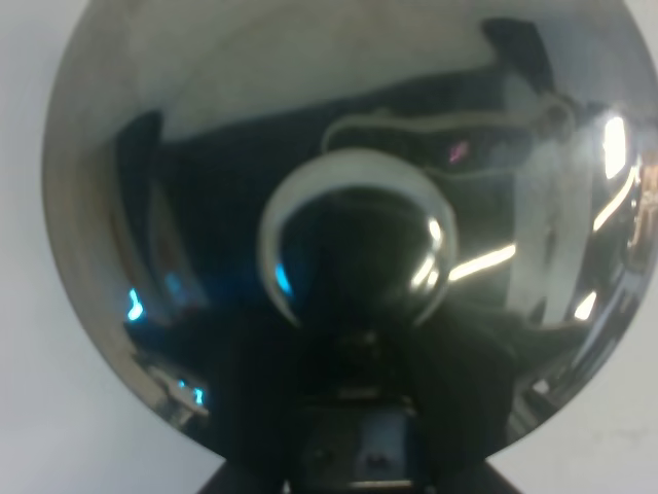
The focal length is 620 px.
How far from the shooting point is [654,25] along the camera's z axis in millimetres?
229

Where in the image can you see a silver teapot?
(338, 207)
